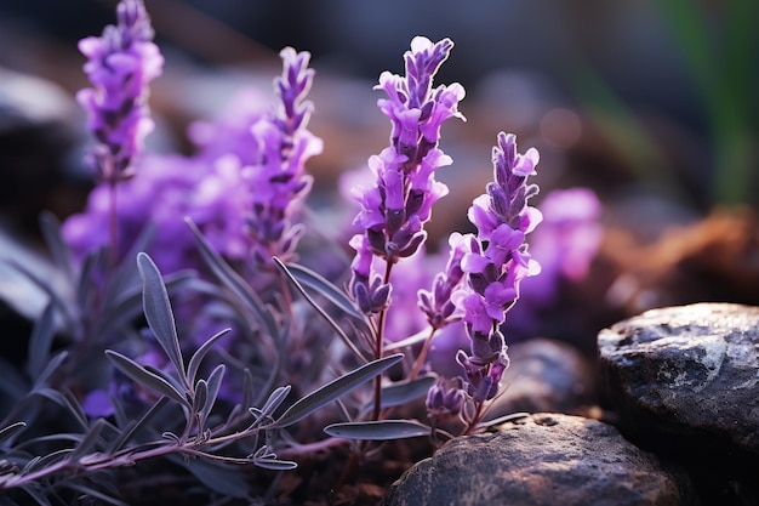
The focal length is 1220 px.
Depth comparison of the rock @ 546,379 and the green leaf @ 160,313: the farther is the rock.
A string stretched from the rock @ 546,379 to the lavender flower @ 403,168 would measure 3.4 in.
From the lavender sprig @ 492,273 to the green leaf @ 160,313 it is 2.5 in.
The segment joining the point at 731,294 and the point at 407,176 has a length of 6.0 in.
